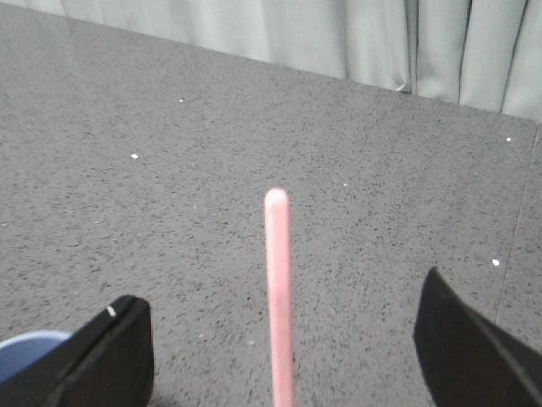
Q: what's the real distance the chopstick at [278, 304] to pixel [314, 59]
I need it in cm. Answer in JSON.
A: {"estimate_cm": 52.0}
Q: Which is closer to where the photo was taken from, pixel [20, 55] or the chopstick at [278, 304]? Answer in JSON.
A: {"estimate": "chopstick at [278, 304]"}
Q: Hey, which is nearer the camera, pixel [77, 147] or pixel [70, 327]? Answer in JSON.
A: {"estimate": "pixel [70, 327]"}
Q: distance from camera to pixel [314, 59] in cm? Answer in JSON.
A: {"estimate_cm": 62.0}
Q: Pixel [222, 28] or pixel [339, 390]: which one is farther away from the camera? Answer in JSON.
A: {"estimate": "pixel [222, 28]"}
